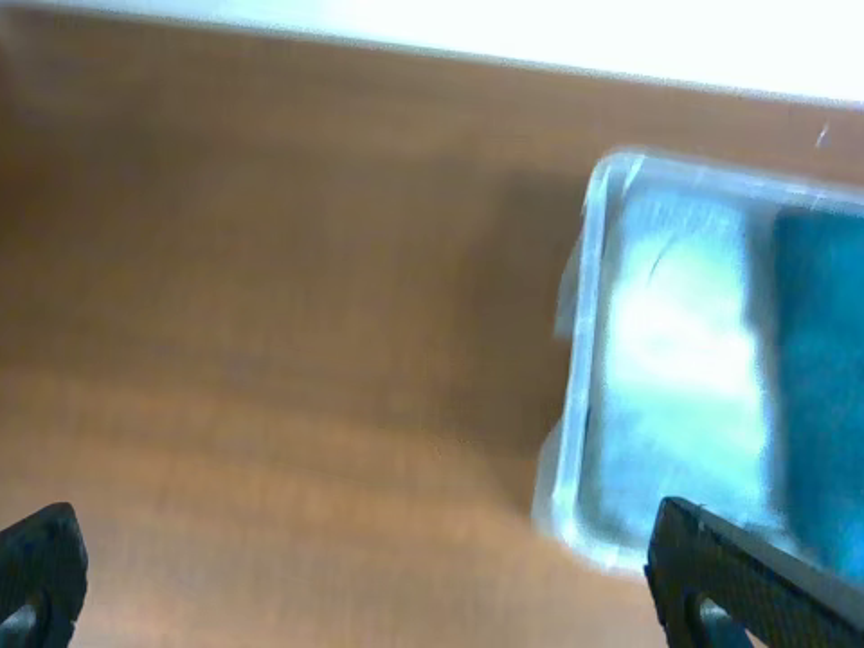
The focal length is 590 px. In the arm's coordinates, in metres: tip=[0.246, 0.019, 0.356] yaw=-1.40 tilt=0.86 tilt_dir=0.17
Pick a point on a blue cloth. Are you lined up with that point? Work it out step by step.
Blue cloth: at (861, 269)
Going straight down, the gripper lands at: (370, 567)
Gap right in the picture ≈ 0.319 m
Gap up in the picture ≈ 0.179 m
Picture right, in the arm's axes = (cos(yaw), sin(yaw)) = (cos(-1.40), sin(-1.40)) = (0.170, -0.985)
Picture up, in the arm's axes = (-sin(yaw), cos(yaw)) = (0.985, 0.170)
Move = gap right × picture right + gap up × picture up = 0.319 × (0.170, -0.985) + 0.179 × (0.985, 0.170) = (0.231, -0.284) m
Target = tip + move = (0.246, 0.019) + (0.231, -0.284) = (0.477, -0.265) m
Distance to move = √(0.231² + (-0.284)²) = 0.366 m
Lined up (within 0.02 m)? 0.366 ≥ 0.02, so no
